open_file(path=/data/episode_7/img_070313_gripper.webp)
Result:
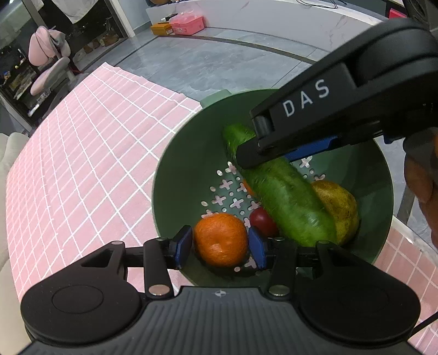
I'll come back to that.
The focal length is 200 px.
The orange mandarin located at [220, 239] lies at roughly 13.8 centimetres from the camera.
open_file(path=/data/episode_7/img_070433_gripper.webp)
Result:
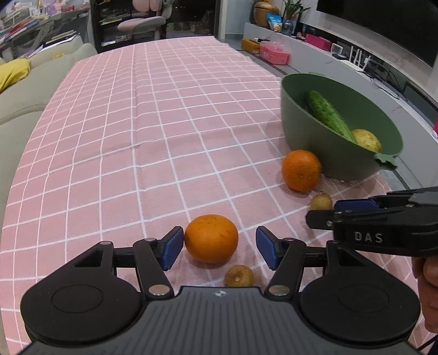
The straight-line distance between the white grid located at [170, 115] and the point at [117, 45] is 238.5 centimetres.
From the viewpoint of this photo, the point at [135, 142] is 26.0 centimetres away.
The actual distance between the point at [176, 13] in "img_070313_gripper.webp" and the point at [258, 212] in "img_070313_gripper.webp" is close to 223.0 centimetres.
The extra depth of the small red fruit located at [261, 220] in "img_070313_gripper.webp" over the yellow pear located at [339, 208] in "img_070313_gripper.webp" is 4.8 centimetres.
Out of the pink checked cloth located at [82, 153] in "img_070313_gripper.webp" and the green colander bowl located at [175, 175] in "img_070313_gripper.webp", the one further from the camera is the pink checked cloth.
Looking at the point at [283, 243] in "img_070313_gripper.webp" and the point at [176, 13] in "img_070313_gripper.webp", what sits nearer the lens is the point at [283, 243] in "img_070313_gripper.webp".
